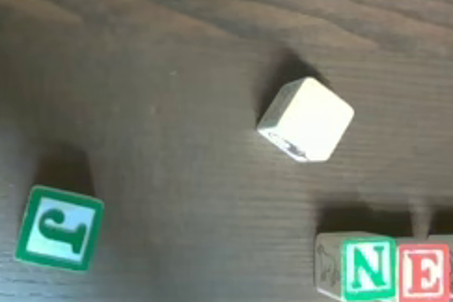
To slide the green cube at pixel 62,219 away from the centre of the photo, which side of it should I push, right or left?
right

With x increasing to the right across the image, is the x-coordinate of the pale-sided cube at pixel 306,118 less than that of the green cube at pixel 62,219?
no

Reading the image line by line, starting at the top like a page of text, which of the pale-sided cube at pixel 306,118 or the green cube at pixel 62,219 comes earlier?
the pale-sided cube

A scanner reads this picture one horizontal line at a time, beginning with the bottom line. Which of the green cube at pixel 62,219 or the pale-sided cube at pixel 306,118 does it reach first?
the green cube

Turned upside down by a half turn, would the image show the pale-sided cube at pixel 306,118 in its right half?
no

